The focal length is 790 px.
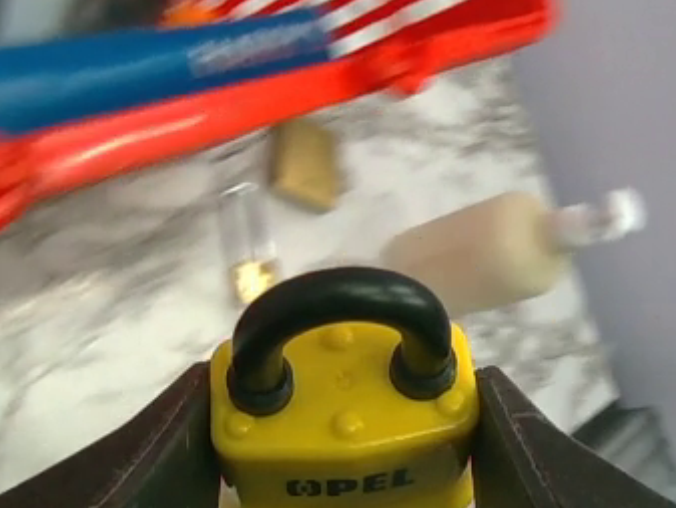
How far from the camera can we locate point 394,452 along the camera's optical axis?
0.124 m

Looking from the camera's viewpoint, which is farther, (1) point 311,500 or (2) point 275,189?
(2) point 275,189

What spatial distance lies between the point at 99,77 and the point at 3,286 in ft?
0.625

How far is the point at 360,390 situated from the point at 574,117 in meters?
0.761

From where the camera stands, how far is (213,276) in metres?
0.497

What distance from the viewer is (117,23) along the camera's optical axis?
36.3 cm

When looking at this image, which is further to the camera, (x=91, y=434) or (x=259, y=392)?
(x=91, y=434)

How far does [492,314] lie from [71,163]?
0.546 metres

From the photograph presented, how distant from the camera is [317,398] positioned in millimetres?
126

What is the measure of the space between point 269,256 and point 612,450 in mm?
434

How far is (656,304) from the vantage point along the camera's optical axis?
2.632 ft

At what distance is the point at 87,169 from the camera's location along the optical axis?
0.192 meters

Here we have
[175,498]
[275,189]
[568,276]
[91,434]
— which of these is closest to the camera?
[175,498]

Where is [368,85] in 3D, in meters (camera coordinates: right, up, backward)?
(0.011, 0.057, -0.268)

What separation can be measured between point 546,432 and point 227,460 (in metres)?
0.050

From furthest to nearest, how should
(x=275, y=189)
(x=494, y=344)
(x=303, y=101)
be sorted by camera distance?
(x=494, y=344), (x=275, y=189), (x=303, y=101)

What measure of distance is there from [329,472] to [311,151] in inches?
17.77

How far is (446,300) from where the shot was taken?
22.68 inches

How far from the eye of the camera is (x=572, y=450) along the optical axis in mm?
96

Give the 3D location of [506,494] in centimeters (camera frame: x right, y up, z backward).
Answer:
(2.1, -2.9, -9.4)

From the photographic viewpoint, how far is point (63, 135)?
0.188 meters

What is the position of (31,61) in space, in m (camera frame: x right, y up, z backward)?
(-0.092, 0.058, -0.244)

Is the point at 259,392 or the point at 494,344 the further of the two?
the point at 494,344
